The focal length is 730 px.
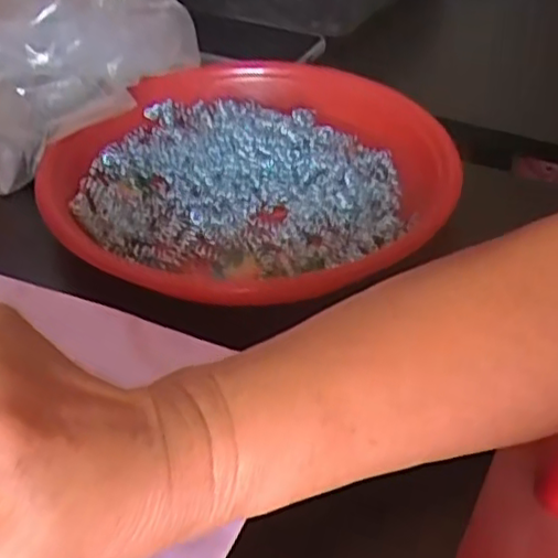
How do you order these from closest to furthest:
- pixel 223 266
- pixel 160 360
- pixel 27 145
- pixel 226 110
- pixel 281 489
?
pixel 281 489 < pixel 160 360 < pixel 223 266 < pixel 27 145 < pixel 226 110

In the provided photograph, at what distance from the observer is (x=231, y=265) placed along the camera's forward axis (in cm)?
39.2

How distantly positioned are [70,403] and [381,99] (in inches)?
13.35

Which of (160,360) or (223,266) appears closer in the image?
(160,360)

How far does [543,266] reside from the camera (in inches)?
10.68

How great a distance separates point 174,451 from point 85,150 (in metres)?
0.296

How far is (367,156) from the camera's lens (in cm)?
45.9

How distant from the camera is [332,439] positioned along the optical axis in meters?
0.243

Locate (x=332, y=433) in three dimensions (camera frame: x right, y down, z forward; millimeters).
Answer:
(18, 52, 243)

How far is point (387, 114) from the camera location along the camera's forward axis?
18.80 inches

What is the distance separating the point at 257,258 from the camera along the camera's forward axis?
1.286ft

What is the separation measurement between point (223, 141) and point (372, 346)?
0.748ft

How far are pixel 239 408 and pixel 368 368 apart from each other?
0.047 meters

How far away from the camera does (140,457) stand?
21.0cm

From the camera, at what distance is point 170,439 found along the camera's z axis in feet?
0.728

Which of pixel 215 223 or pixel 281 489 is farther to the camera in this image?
pixel 215 223

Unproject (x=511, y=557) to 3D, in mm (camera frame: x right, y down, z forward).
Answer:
(339, 407, 1036)

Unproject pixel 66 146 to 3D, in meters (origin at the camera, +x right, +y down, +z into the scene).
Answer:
(-0.131, -0.082, 0.457)

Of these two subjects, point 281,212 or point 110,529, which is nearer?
point 110,529

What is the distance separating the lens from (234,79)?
51.5cm

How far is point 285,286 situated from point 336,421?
125 mm

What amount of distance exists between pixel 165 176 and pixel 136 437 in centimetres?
25.1

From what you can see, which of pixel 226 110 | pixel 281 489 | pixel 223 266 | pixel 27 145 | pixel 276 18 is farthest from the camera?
pixel 276 18
